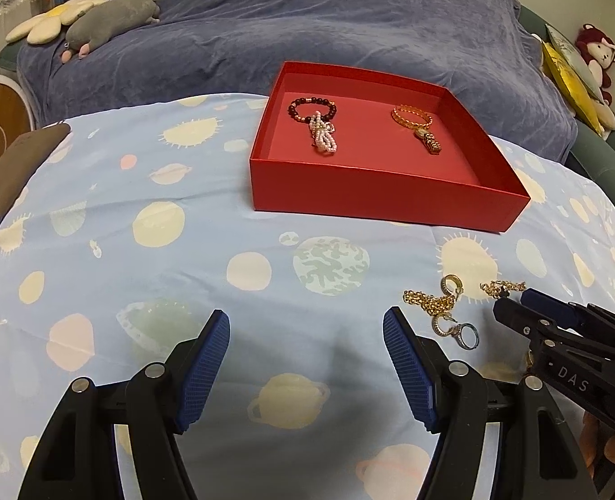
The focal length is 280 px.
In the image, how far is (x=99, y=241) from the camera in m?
0.180

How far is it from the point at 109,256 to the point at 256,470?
0.581 ft

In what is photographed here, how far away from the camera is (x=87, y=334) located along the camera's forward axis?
138 millimetres

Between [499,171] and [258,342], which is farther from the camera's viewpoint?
[499,171]

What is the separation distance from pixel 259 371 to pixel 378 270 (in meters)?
0.104

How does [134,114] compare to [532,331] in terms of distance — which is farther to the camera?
[134,114]

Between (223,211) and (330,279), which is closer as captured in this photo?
(330,279)

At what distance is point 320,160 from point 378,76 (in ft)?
0.604

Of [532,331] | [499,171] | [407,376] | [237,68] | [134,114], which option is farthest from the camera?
[237,68]

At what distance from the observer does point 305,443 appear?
0.404 feet

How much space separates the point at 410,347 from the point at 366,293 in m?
0.094

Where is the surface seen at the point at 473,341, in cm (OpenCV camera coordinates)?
(11.7, 6.5, 16.5)

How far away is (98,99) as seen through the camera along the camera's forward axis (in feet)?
1.985

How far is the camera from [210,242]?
192mm

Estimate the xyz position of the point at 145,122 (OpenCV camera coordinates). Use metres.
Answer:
(-0.202, -0.158, 0.280)

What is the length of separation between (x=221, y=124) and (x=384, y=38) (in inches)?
28.28

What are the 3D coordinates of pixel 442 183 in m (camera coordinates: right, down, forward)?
(0.099, -0.048, 0.183)

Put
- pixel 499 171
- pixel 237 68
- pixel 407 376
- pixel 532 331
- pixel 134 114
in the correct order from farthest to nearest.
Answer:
pixel 237 68
pixel 134 114
pixel 499 171
pixel 532 331
pixel 407 376

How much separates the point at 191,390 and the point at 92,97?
0.994 meters

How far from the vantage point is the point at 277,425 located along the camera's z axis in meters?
0.128

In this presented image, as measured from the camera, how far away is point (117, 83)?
58.9 cm

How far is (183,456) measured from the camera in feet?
0.358

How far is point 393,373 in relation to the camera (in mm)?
150
